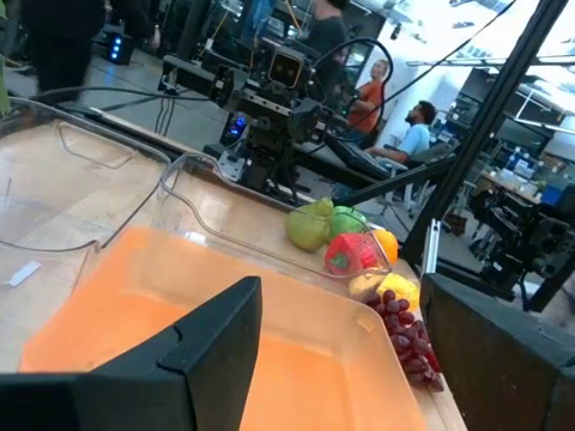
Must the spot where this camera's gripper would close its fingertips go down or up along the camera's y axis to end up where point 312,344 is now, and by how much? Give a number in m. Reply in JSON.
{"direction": "down", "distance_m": 0.114}

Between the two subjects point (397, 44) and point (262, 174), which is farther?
point (397, 44)

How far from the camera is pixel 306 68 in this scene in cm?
56.6

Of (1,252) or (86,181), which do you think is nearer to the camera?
(1,252)

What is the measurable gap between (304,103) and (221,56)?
73.4 cm

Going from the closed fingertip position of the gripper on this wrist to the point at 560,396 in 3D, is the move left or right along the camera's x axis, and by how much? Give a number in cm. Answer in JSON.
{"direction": "right", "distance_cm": 2.5}

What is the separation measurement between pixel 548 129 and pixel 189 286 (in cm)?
492.4

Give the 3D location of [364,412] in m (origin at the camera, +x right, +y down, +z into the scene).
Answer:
(0.069, 0.175, 0.338)

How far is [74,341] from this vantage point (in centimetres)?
29.3

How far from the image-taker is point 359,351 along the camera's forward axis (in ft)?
1.284

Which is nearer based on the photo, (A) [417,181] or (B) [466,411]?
(B) [466,411]

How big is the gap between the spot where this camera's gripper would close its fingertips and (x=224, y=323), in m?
0.043

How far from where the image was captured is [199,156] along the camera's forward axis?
30.97 inches

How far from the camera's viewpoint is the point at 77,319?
0.295 m

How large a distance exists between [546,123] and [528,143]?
263mm

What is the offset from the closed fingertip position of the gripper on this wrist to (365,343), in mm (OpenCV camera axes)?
(65, 109, 279)

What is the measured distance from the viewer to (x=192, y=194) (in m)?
0.653

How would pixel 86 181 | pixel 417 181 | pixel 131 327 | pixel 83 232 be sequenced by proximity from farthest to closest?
pixel 417 181
pixel 86 181
pixel 83 232
pixel 131 327

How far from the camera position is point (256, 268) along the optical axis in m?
0.363

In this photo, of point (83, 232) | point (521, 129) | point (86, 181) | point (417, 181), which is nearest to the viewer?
point (83, 232)

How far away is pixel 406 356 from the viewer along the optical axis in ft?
1.389

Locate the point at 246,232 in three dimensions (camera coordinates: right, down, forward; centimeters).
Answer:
(-6.3, 2.7, 60.4)

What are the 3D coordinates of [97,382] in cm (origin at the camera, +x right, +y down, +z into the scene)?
(-1.9, 1.6, 3.9)

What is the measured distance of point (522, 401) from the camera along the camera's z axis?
0.062 metres

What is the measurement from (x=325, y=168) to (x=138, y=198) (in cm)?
71.2

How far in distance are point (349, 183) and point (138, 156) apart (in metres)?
0.669

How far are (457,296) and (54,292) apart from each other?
0.346 meters
